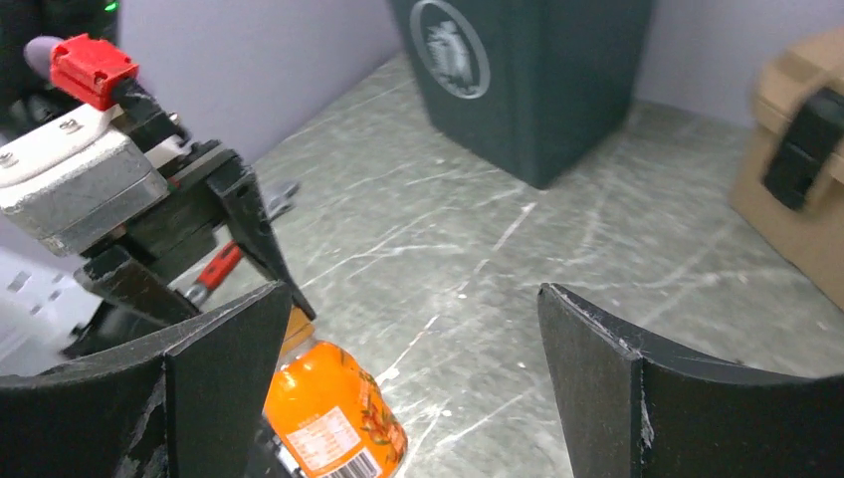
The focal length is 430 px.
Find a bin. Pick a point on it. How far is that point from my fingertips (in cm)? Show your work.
Where the fingertips would meet: pixel (413, 291), depth ≈ 14.9 cm
Bin: pixel (526, 64), depth ≈ 45.1 cm
Ahead = object depth − fingertip depth = 45.1 − 14.9 = 30.2 cm
Right of the fingertips ≈ 10.6 cm
Down from the fingertips ≈ -20.0 cm
Straight-line distance = √(ahead² + right² + down²) = √(30.2² + 10.6² + (-20.0)²) = 37.7 cm
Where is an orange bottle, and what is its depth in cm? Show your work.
Location: (338, 428)
Edge pixels: (286, 446), (377, 386)
Span in pixels = √((377 − 286)² + (446 − 386)²) = 109 px
True span ≈ 6.2 cm
Distance from the camera = focal length × true span ÷ span in pixels = 430 × 6.2 ÷ 109 = 24.5 cm
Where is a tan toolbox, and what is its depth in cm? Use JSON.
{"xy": [786, 198], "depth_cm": 40.7}
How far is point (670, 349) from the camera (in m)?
0.086
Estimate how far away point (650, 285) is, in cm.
49.4
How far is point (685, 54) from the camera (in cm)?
61.8
